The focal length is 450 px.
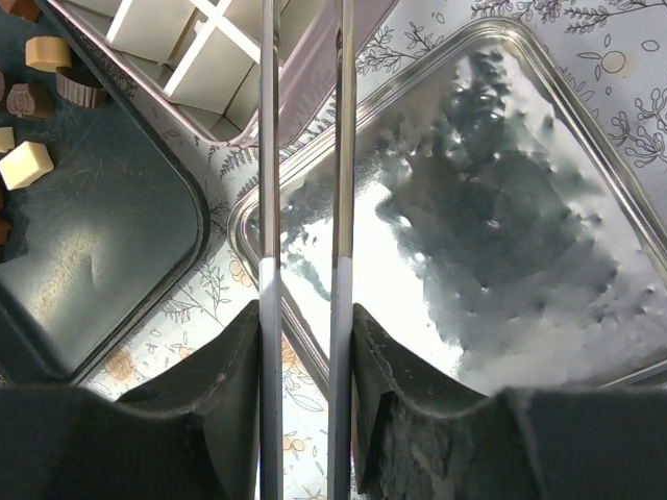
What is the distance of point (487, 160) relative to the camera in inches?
8.78

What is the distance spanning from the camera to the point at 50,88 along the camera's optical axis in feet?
0.969

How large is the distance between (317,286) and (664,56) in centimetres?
19.3

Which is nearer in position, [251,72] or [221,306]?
[251,72]

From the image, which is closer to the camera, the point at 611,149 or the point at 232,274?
the point at 611,149

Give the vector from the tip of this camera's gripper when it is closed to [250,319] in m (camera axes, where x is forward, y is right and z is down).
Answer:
(-0.030, -0.013, -0.002)

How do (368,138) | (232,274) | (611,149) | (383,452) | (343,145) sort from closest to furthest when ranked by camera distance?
(383,452)
(343,145)
(611,149)
(368,138)
(232,274)

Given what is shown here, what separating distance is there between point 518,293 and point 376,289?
7.2 centimetres

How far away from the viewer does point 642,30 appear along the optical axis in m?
0.197

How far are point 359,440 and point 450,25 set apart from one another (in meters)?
0.198

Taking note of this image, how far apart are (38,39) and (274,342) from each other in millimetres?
271

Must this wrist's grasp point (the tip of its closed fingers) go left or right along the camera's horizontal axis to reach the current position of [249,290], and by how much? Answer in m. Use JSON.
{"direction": "left", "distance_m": 0.044}

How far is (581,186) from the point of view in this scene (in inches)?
8.42

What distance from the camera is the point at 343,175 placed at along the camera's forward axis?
126 millimetres

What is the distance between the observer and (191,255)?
259 millimetres

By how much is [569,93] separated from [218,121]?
0.171 m

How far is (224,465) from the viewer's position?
6.3 centimetres

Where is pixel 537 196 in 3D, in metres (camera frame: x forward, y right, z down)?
(0.220, 0.097, -0.026)

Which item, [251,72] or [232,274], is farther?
[232,274]

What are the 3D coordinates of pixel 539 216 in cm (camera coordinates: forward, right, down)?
(22.1, 9.8, -1.6)

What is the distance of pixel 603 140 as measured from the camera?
20.6cm

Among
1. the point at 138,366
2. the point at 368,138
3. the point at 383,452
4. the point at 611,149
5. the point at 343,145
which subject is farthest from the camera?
the point at 138,366

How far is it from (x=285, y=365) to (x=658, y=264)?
0.203m

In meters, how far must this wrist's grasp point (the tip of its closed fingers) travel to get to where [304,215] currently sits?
0.115

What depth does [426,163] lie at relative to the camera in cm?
23.1

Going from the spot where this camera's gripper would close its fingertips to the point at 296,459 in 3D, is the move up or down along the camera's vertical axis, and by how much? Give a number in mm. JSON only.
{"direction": "down", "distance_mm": 119}

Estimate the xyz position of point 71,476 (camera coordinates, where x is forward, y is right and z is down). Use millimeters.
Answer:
(30, -18, 16)
